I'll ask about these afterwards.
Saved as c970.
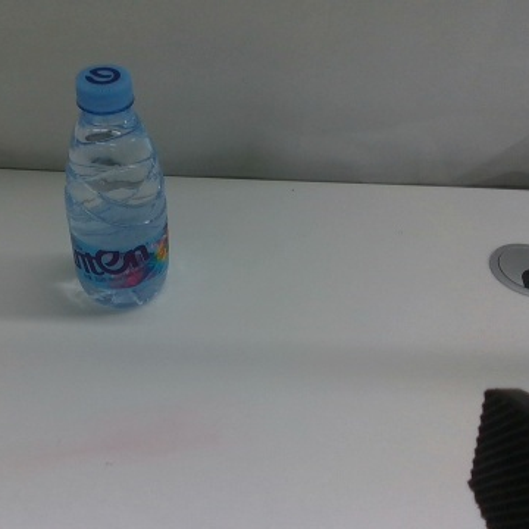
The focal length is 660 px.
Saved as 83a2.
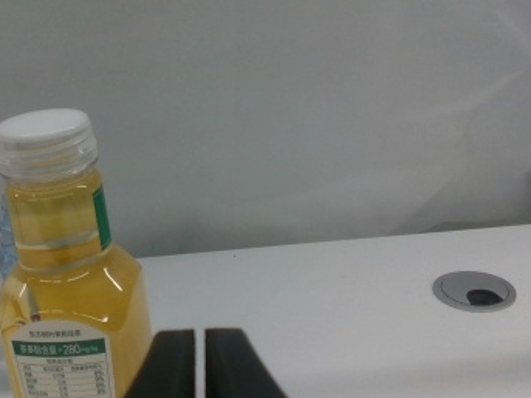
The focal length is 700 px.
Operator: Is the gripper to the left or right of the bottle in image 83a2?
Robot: Right
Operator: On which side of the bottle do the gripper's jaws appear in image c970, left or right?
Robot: Right
